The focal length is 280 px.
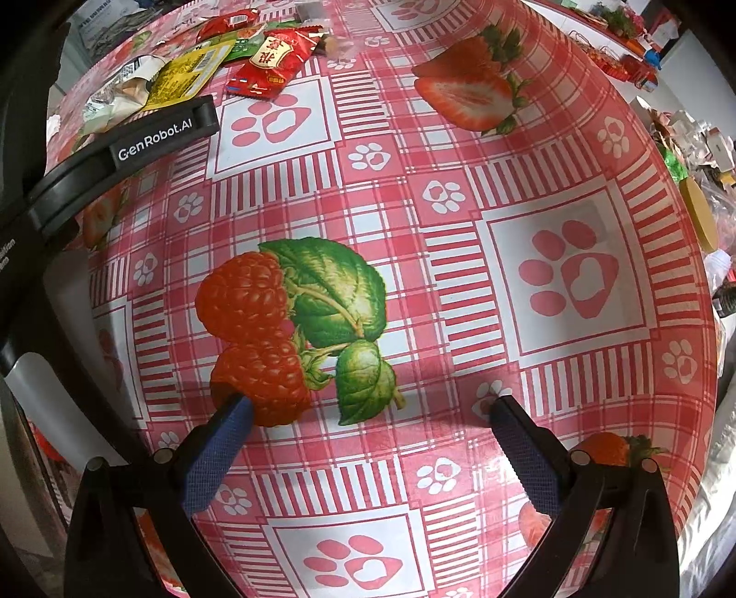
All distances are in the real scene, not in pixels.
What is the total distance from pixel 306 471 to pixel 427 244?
124mm

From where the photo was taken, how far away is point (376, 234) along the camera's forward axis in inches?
5.18

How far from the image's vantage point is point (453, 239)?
13.1 cm

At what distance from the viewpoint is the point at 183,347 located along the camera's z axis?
4.96 inches

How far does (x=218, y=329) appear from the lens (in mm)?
127

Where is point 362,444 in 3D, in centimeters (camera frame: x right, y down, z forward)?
(-0.3, 6.0, 12.3)

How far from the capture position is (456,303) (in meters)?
0.128

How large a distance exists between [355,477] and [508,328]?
103 mm

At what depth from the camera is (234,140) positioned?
0.138m

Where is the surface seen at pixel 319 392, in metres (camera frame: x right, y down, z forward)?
(-0.023, 0.036, 0.126)

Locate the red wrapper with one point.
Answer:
[271, 60]

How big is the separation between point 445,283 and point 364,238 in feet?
0.143

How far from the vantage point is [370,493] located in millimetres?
120

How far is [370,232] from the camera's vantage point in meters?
0.132

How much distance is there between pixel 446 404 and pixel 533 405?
49mm
